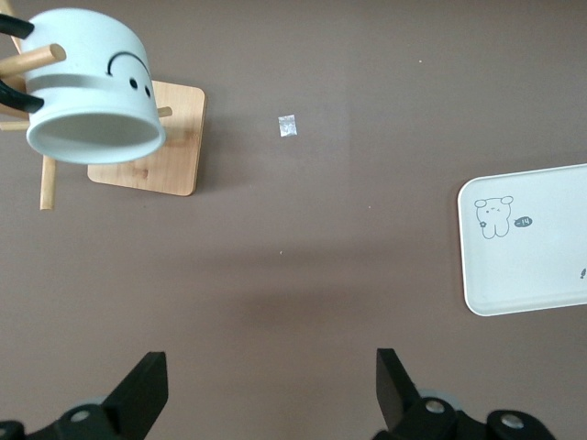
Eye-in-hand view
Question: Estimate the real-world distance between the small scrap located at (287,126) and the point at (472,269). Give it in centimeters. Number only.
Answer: 36.3

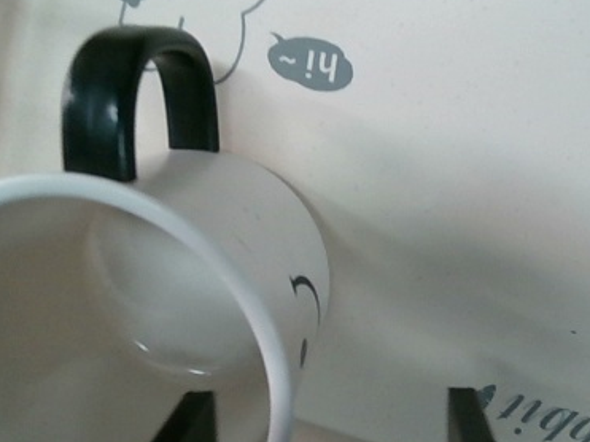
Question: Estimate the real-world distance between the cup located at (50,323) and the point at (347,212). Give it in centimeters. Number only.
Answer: 9.8

